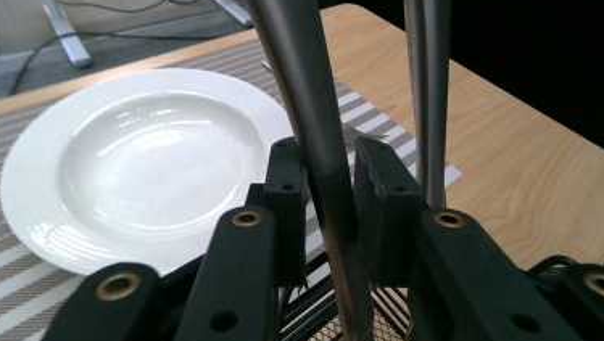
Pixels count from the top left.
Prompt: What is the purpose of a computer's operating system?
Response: An operating system manages a computer's hardware and allows other programs to run.

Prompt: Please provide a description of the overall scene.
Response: A black gripper holds a long, smooth metal handle above a wooden table, and a similar metal handle stands behind it. To the left, a white plate rests on a striped placemat, with part of a metal utensil visible beside it. Black wire mesh is visible below the gripper, and cables lie on the floor in the background.

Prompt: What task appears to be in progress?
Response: Setting a table with cutlery.

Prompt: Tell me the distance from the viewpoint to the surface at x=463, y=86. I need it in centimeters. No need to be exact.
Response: 44 cm.

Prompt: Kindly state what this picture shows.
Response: The picture shows a black gripper grasping a metal handle near a white plate on a striped placemat.

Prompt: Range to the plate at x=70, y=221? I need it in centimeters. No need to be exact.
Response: 23 cm.

